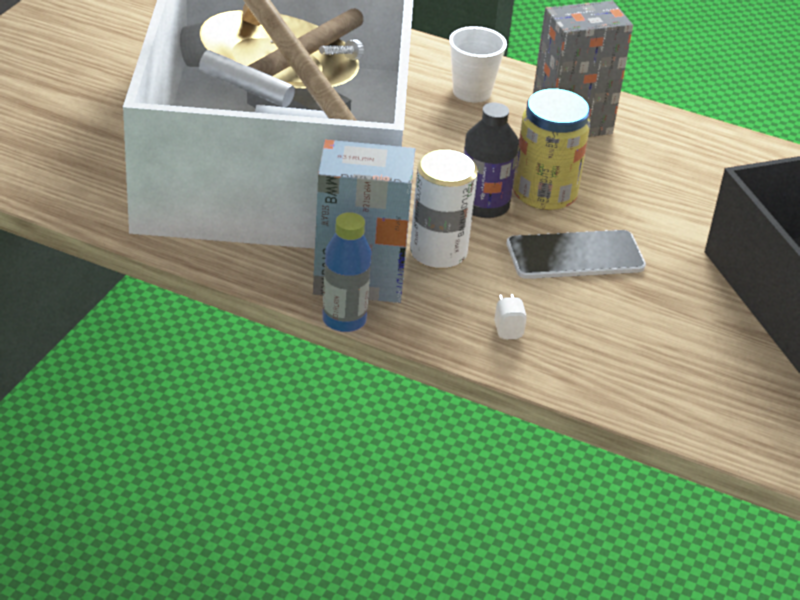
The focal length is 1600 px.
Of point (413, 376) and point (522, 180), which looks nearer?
point (413, 376)

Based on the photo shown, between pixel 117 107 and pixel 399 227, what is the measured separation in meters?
0.507

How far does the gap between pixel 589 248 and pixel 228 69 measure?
0.459 metres

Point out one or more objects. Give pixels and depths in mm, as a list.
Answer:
- phone (575, 254): 1829 mm

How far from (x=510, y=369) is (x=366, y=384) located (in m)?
0.924

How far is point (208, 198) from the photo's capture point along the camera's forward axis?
5.838 feet

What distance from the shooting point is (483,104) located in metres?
2.075

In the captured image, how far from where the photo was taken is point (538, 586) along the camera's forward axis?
2.288 meters

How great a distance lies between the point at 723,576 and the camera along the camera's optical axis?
7.633 ft

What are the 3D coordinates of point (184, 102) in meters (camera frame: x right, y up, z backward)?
(-0.273, 0.250, -2.024)

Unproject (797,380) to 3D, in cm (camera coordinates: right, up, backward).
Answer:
(42.3, -8.6, -170.1)

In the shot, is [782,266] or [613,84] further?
[613,84]

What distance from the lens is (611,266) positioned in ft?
5.961

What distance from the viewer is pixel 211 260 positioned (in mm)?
1788

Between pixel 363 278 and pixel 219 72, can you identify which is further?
pixel 219 72

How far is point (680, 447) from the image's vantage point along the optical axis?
1610 millimetres

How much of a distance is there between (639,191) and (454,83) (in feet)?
0.966

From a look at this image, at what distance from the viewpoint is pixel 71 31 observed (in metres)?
2.143
